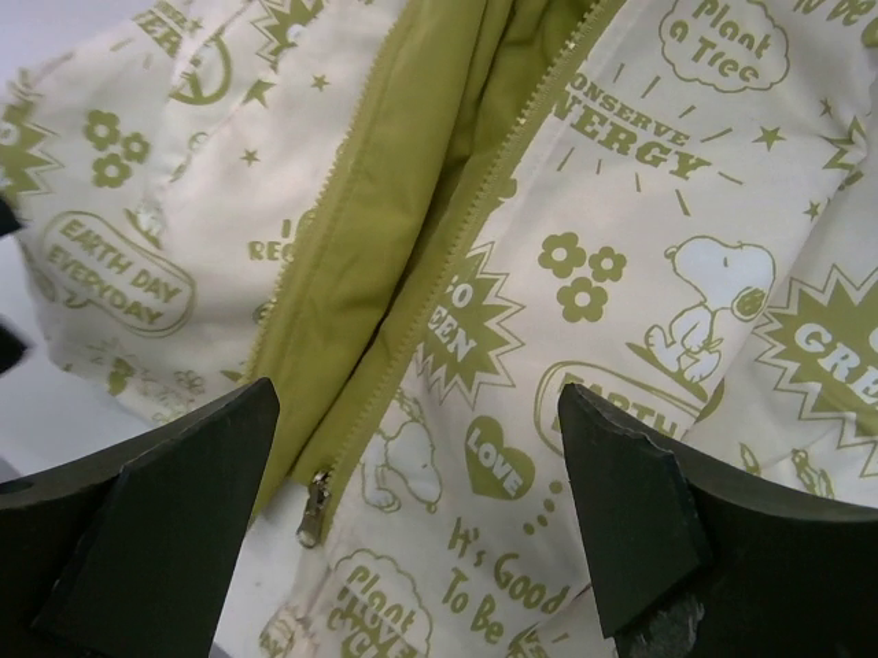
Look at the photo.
<question>Let me know if the metal zipper slider at x=309, y=531 or the zipper teeth at x=583, y=28 is nearer to the fingertips.</question>
<answer>The metal zipper slider.</answer>
